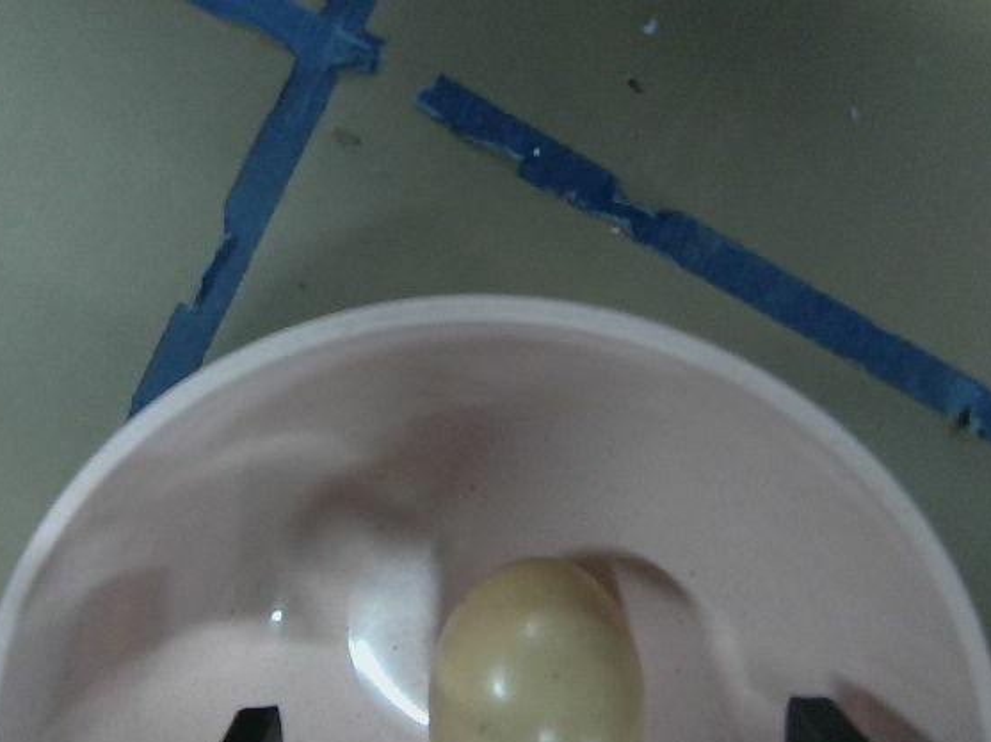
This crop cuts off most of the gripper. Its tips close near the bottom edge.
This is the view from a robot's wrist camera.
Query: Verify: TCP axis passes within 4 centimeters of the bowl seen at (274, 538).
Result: No.
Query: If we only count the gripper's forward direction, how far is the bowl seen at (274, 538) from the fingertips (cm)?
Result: It's 0.8 centimeters.
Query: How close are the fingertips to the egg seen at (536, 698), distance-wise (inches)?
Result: 0.6 inches from the fingertips.
